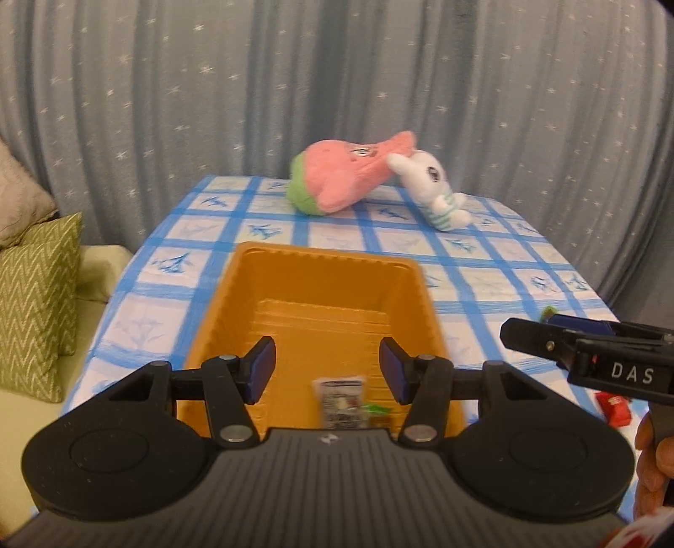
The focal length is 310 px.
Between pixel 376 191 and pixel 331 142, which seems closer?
pixel 331 142

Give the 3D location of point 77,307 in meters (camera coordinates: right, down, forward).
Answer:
(-0.759, 0.125, 0.722)

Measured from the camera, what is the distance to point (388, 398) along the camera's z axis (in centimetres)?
28.1

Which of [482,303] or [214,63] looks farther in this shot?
[214,63]

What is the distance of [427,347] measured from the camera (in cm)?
27.3

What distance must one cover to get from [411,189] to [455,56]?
1.403 ft

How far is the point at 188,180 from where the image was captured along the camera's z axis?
76.6cm

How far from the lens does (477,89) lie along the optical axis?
0.610 metres

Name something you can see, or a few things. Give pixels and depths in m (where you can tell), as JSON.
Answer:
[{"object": "white bunny plush", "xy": [434, 190], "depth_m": 0.516}, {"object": "pink plush", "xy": [346, 181], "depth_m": 0.506}, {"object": "green-wrapped candy", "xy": [377, 410], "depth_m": 0.254}, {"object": "pale snack packet", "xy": [341, 401], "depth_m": 0.253}, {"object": "orange plastic tray", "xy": [324, 270], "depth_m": 0.365}, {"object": "red packet", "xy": [613, 409]}]

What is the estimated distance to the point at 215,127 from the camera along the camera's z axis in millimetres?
689

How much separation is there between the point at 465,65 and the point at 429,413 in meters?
0.807

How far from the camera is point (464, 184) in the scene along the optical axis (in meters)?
0.838

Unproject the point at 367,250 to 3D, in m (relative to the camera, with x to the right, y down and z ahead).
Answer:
(0.062, -0.026, 0.497)

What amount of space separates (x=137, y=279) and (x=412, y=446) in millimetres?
422

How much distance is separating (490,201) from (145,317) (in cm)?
83.7

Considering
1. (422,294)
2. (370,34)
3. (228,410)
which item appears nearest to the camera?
(228,410)

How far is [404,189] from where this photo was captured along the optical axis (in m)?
0.750

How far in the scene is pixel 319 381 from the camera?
272mm
